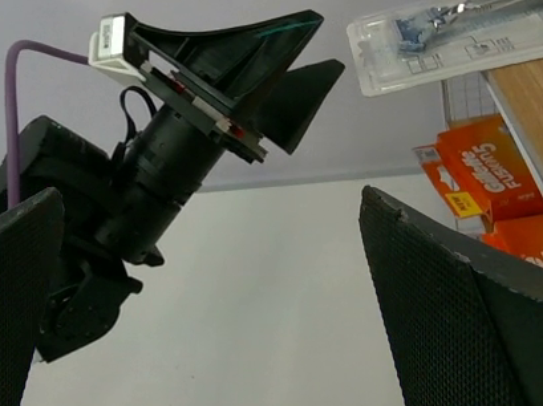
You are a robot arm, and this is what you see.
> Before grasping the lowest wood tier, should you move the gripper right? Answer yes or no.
Yes.
